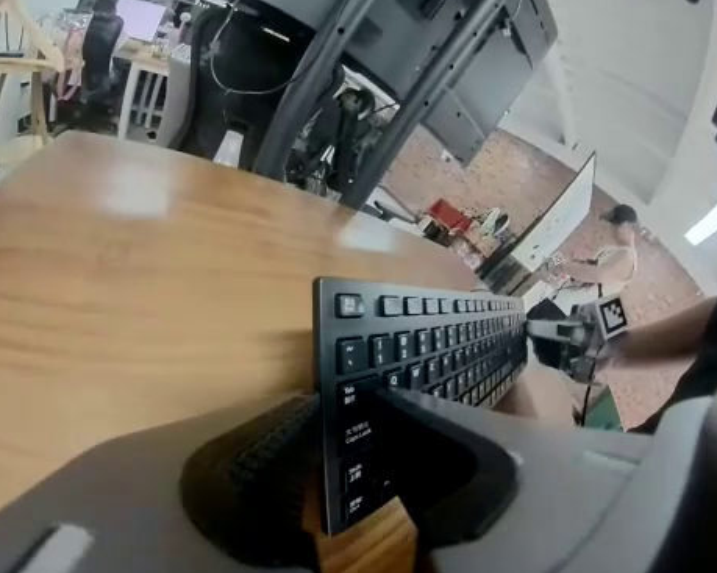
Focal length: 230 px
If you measured from the camera, would point (341, 327) or the keyboard near (428, 344) be closer?
point (341, 327)
Estimate depth: point (305, 302).
0.216 meters
Give me the range from the camera to point (260, 89).
0.642 meters
How far is point (453, 128) from me, looking through this camera?
0.565 meters
Estimate how far the keyboard near (428, 344) lies from point (453, 128) in the physical scene.
0.688 meters
Using depth, how far is point (341, 327) from point (439, 192)?
4.784 meters
Quick one: depth of point (439, 192)?
4.234 meters
